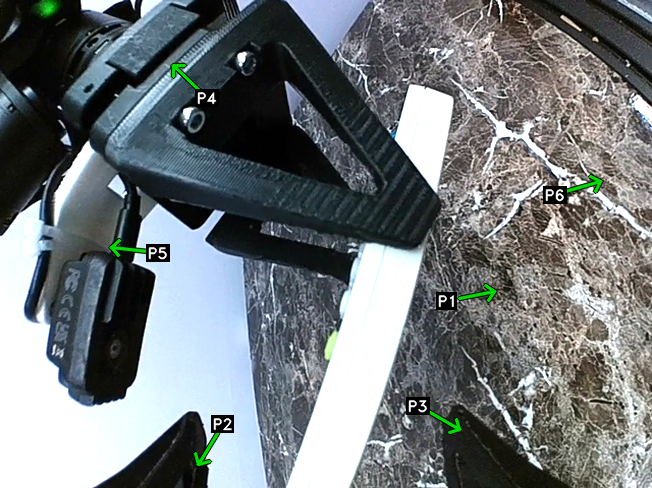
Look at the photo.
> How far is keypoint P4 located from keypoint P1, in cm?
27.2 centimetres.
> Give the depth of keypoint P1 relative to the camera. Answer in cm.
26.0 centimetres.
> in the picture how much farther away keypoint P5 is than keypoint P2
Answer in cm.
3.3 centimetres.
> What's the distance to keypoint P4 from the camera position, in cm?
7.4 centimetres.
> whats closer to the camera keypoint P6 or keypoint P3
Keypoint P3.
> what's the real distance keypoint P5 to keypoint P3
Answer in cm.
13.2 centimetres.
